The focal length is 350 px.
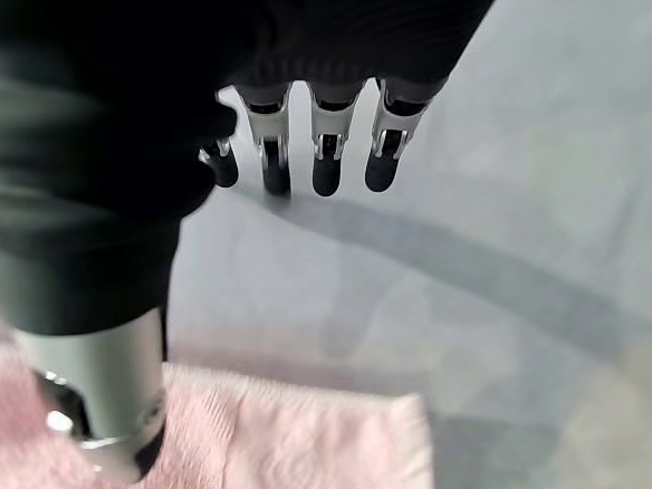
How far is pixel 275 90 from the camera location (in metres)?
0.112

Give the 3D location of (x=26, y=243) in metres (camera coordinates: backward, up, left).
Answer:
(-0.051, 0.000, 0.045)

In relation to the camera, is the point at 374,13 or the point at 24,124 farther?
the point at 374,13

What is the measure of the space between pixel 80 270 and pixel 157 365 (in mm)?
31

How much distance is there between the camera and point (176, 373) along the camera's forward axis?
0.530 feet

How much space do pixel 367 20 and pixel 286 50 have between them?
0.68 inches

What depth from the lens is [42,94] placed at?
0.043 metres

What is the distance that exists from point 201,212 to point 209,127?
11.9 cm

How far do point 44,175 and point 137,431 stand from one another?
5.5 centimetres

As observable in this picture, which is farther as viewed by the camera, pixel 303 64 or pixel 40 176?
pixel 303 64

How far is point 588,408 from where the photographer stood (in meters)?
0.232

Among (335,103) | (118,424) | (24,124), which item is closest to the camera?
(24,124)

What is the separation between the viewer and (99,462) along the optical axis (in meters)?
0.071

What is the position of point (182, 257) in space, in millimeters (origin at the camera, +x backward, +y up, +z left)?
(-175, -7, 73)

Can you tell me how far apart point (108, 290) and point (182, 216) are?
0.018 m

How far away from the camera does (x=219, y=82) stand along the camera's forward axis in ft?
0.208

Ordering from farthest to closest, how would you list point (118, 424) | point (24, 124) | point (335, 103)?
point (335, 103) > point (118, 424) > point (24, 124)

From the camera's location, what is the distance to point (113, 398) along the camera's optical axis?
6.4cm

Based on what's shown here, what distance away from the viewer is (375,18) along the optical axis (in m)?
0.075

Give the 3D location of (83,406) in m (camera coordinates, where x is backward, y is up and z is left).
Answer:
(-0.062, -0.031, 0.046)

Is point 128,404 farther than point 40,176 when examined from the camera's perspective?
Yes

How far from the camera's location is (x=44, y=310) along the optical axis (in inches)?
2.14
